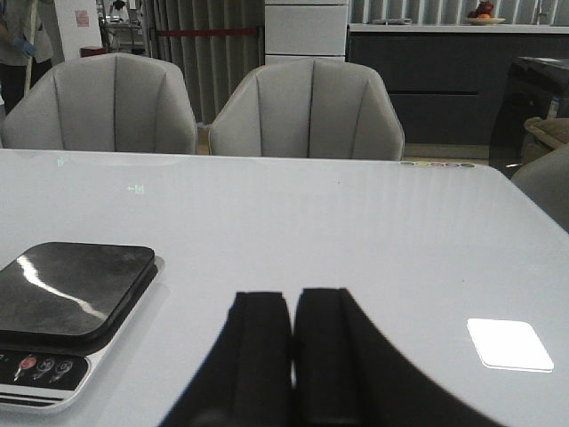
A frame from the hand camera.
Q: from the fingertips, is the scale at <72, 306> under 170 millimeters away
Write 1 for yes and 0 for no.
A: 0
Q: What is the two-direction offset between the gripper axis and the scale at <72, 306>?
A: left 182 millimeters / down 142 millimeters
